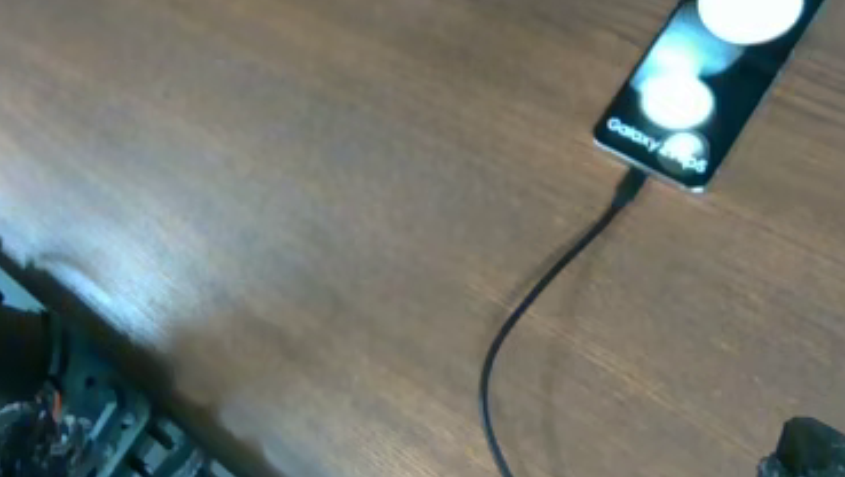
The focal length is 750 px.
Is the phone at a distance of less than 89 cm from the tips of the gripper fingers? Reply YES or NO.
YES

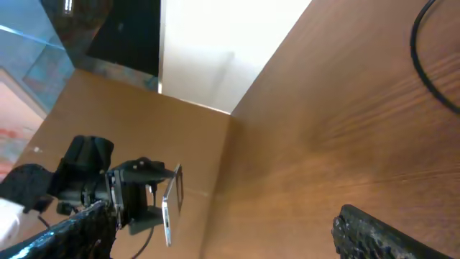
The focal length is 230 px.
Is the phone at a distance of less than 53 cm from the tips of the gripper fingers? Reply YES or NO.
YES

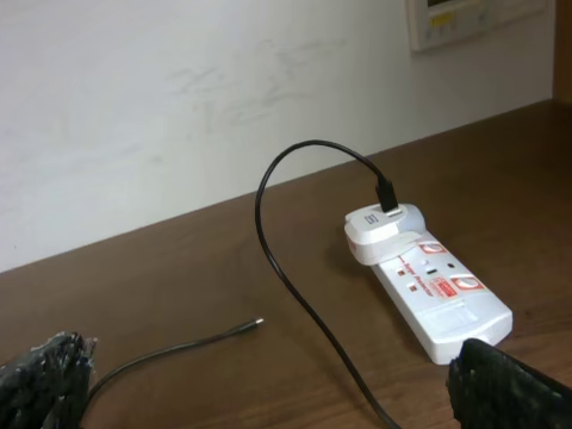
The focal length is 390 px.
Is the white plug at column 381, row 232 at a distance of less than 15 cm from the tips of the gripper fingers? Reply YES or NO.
NO

